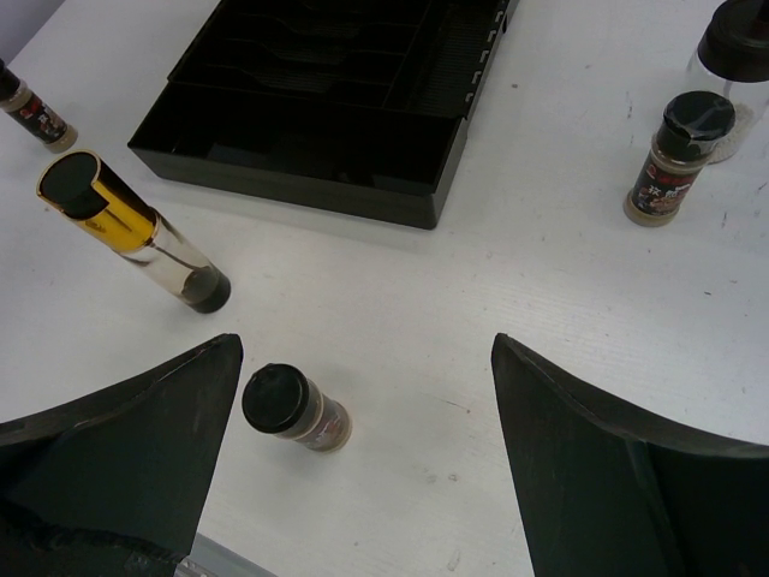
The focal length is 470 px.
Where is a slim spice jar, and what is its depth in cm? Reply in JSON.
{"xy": [698, 119], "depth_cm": 29.3}
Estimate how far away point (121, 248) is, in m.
0.32
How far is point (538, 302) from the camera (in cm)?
37.3
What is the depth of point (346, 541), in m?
0.33
